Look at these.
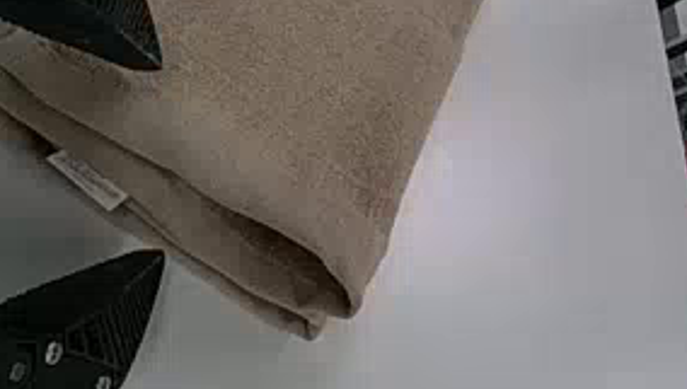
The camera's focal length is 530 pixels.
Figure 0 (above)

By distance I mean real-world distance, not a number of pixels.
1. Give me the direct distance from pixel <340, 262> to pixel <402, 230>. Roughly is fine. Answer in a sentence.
The Euclidean distance from pixel <340, 262> to pixel <402, 230> measures 0.07 metres.
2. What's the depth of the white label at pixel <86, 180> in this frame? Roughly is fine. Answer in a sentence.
By my estimate, the white label at pixel <86, 180> is 0.19 metres from the camera.
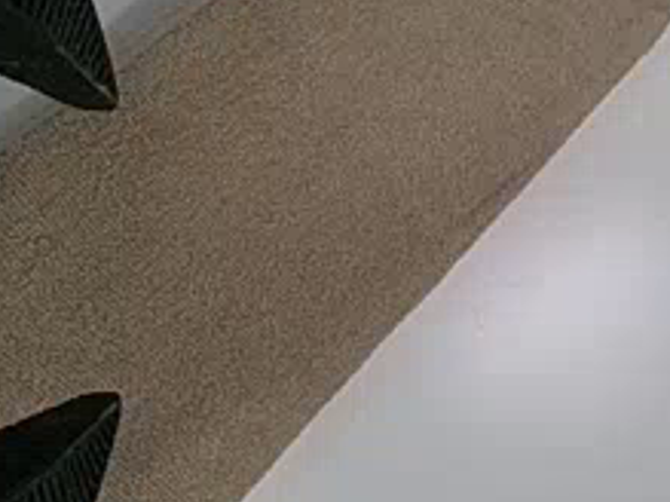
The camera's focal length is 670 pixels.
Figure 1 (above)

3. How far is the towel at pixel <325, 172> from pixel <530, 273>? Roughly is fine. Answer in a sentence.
Measured point to point, the towel at pixel <325, 172> and pixel <530, 273> are 0.14 metres apart.
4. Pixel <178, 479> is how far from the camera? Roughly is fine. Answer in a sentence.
Seen from the camera, pixel <178, 479> lies at a depth of 0.27 metres.
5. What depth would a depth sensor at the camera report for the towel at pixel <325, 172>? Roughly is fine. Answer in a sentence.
The towel at pixel <325, 172> is at a depth of 0.29 metres.
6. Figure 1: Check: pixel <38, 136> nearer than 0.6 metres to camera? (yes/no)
Yes.
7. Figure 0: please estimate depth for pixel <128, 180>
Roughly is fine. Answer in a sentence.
Seen from the camera, pixel <128, 180> lies at a depth of 0.20 metres.
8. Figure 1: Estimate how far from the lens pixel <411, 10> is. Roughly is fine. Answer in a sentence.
The depth of pixel <411, 10> is 0.31 metres.
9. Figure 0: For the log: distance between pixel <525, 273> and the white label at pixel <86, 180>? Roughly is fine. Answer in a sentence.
Going straight from pixel <525, 273> to the white label at pixel <86, 180> covers 0.26 metres.
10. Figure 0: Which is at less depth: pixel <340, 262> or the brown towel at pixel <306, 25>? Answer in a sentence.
For pixel <340, 262> versus the brown towel at pixel <306, 25>, closer to the camera is pixel <340, 262>.
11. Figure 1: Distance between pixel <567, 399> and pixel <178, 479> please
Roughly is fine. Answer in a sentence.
Measured in 3D, the distance from pixel <567, 399> to pixel <178, 479> is 0.23 metres.
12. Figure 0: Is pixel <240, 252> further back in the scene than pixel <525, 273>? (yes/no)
No.
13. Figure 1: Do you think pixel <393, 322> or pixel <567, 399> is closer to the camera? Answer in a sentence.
For pixel <393, 322> versus pixel <567, 399>, closer to the camera is pixel <393, 322>.
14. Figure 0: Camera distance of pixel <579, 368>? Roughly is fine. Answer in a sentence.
The distance between the lens and pixel <579, 368> is 0.34 metres.
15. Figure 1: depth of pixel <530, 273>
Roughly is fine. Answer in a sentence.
The distance between the lens and pixel <530, 273> is 0.36 metres.
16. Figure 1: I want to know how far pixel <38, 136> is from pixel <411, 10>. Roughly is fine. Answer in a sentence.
The distance from pixel <38, 136> to pixel <411, 10> is 0.17 metres.
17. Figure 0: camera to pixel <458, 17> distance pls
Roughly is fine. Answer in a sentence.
From the lens, pixel <458, 17> is about 0.36 metres away.
